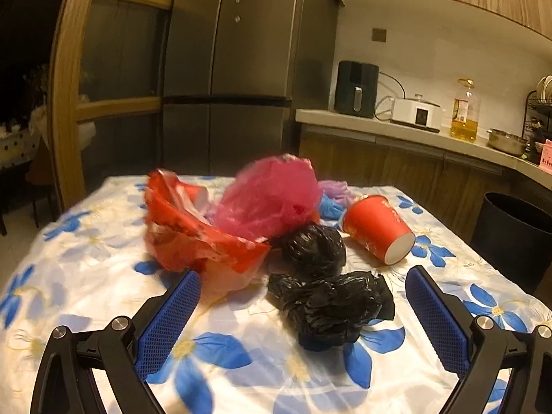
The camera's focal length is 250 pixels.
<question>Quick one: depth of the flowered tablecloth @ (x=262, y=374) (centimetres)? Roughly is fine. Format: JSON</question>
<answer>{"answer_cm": 15}</answer>
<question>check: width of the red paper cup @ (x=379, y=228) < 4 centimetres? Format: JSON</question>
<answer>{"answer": false}</answer>
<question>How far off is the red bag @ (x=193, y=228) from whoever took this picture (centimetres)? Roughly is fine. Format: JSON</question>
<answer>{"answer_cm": 19}</answer>
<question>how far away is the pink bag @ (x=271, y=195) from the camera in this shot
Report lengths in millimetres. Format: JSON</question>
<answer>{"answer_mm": 253}</answer>
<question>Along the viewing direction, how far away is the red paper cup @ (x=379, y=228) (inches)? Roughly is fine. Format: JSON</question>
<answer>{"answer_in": 12}</answer>
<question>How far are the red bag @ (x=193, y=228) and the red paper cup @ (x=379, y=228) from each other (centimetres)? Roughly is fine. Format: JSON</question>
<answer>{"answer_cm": 21}</answer>
